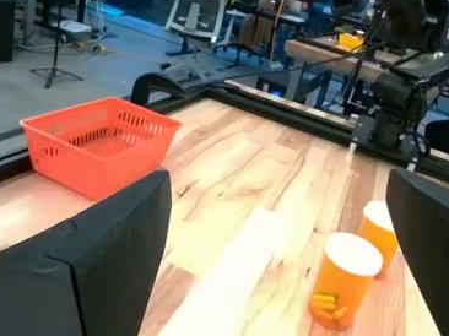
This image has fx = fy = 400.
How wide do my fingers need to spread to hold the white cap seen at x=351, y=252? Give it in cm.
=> approx. 4.4 cm
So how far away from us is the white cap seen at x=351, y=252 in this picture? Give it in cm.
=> approx. 31.4 cm
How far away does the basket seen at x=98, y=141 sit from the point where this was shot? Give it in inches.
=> approx. 19.8 in
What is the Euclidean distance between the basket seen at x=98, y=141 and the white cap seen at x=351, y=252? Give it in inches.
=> approx. 13.3 in
